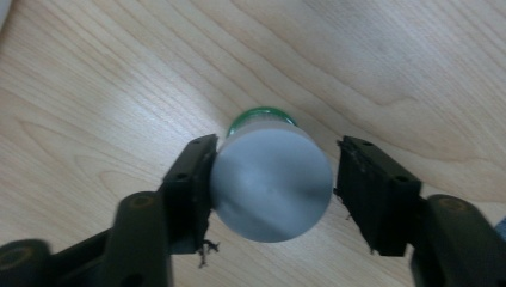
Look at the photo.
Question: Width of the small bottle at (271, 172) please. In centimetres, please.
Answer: 3.5

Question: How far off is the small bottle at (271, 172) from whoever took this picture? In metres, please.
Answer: 0.069

